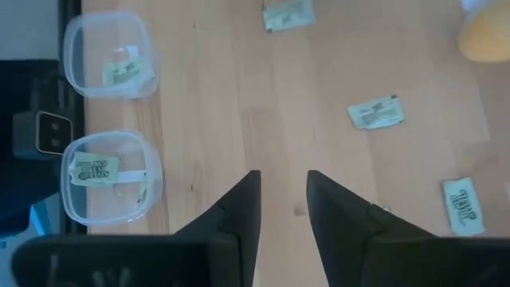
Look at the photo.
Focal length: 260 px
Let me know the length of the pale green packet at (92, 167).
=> 50 mm.
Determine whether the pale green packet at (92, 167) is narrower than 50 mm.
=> Yep.
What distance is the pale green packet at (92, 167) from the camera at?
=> 256 mm.
